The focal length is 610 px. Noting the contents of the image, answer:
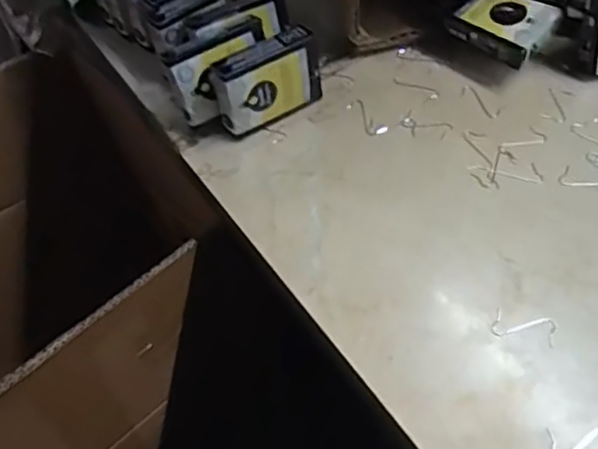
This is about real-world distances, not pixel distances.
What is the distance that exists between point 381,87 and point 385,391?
0.23 m

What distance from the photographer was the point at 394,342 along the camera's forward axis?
1.133 feet

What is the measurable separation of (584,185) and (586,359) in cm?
12.3

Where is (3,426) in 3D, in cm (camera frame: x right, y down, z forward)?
(-18.8, 12.8, 39.4)

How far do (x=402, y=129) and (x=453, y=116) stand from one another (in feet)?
0.13

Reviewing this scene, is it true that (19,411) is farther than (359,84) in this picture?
No

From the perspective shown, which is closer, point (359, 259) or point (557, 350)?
point (557, 350)

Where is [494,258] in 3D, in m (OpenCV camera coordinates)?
(0.119, 0.021, 0.368)

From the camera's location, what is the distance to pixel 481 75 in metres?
0.46

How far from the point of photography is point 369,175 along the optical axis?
0.41 metres

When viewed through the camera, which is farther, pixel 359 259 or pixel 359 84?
pixel 359 84

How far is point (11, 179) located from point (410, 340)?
0.51 m

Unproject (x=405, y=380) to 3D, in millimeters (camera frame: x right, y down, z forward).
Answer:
(58, 85, 332)

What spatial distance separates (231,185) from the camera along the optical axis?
0.41m

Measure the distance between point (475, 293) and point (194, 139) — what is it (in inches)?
8.71

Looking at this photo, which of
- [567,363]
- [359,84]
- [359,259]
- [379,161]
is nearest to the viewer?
[567,363]

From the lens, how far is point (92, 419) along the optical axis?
0.46 metres

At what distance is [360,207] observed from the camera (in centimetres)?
39.6

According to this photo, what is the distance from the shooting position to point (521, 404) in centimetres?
31.8

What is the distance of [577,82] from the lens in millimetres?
450

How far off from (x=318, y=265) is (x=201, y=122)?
139mm

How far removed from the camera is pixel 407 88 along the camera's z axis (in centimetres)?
45.7

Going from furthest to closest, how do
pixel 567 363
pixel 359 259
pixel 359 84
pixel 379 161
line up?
1. pixel 359 84
2. pixel 379 161
3. pixel 359 259
4. pixel 567 363
